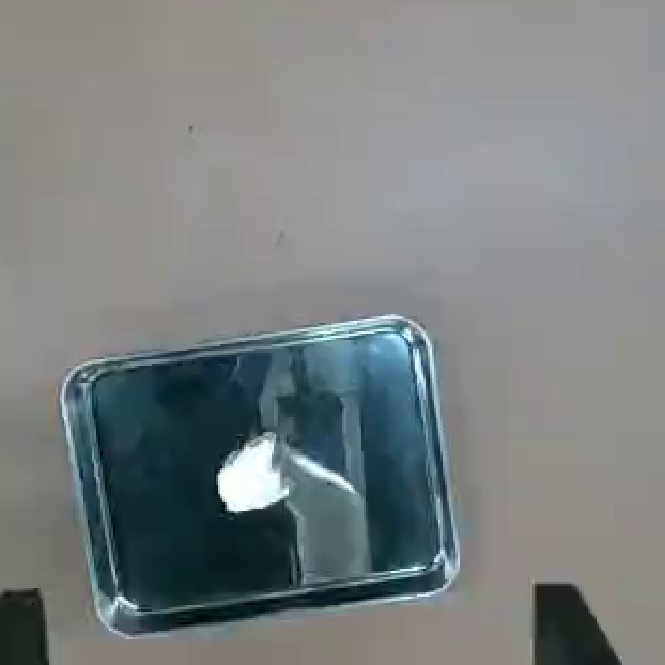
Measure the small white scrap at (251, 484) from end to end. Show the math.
Actual size ≈ 4.8 cm
Edge pixels: (244, 446), (257, 511)
Size in pixels = √((257 - 244)² + (511 - 446)²) = 66 px
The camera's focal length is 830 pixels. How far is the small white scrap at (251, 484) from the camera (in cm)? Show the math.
Distance from the camera = focal length · actual size / size in pixels = 830 · 4.8 / 66 = 60.4 cm
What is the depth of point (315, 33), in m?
0.590
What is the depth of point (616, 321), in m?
0.601
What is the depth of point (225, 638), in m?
0.610
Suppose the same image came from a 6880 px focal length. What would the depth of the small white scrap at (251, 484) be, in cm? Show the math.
Distance from the camera = focal length · actual size / size in pixels = 6880 · 4.8 / 66 = 500.4 cm
